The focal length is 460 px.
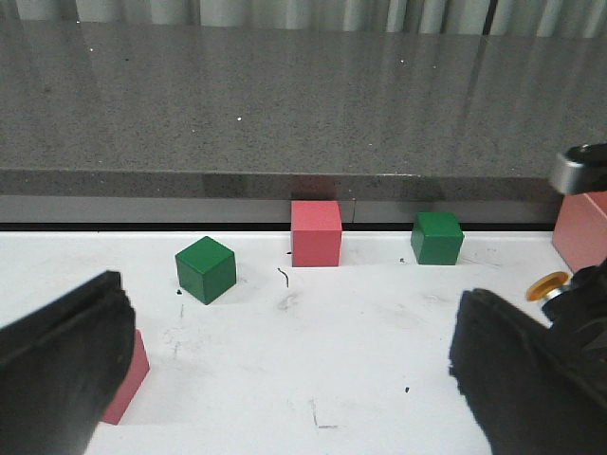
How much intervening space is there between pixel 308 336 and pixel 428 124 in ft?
1.256

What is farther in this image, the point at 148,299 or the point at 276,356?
the point at 148,299

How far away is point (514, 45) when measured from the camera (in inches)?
41.60

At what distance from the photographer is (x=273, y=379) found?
1.476 ft

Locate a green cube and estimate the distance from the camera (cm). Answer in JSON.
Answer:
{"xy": [206, 270], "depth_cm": 50.0}

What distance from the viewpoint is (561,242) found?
60.7cm

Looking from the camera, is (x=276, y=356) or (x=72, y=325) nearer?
(x=72, y=325)

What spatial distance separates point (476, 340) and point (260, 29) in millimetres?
1091

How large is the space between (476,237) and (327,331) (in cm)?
26.8

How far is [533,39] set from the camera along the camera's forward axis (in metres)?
1.098

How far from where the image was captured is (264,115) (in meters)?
0.711

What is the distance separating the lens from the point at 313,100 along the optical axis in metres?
0.762

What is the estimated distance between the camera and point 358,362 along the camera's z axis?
469 millimetres

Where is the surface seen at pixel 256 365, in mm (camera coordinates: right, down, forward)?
(-47, 158, 462)

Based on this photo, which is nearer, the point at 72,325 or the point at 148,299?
the point at 72,325

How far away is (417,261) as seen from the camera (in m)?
0.590

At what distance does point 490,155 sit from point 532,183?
6.5 centimetres

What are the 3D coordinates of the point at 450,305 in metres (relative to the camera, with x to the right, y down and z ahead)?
(0.167, 0.114, 0.536)
